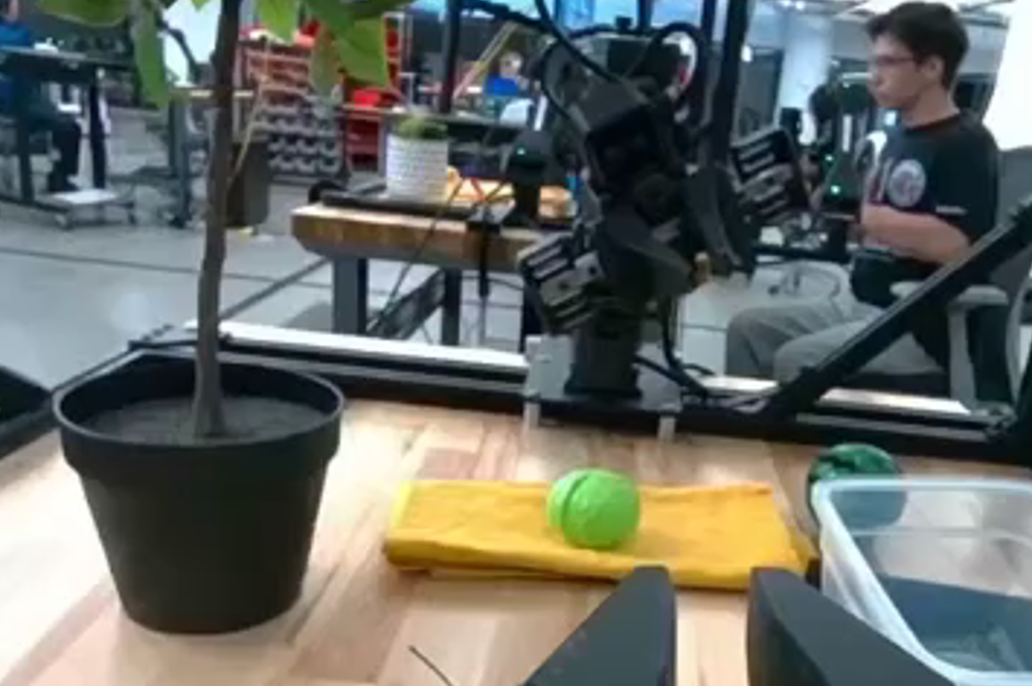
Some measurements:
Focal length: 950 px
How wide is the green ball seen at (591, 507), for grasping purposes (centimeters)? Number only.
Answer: 5.1
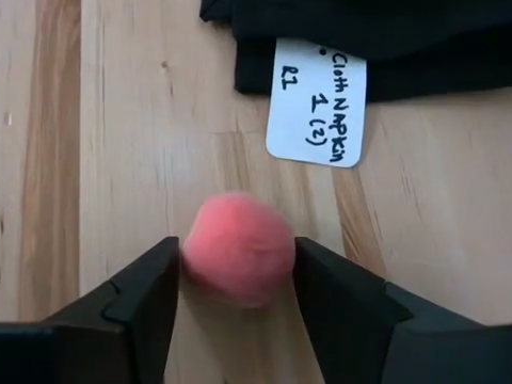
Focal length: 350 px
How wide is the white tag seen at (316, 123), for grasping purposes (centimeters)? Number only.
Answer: 3.5
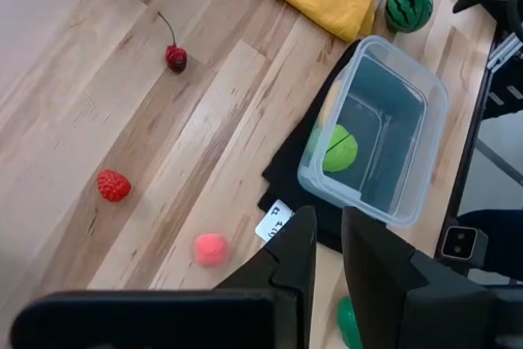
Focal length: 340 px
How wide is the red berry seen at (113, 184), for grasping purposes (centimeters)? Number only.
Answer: 2.7
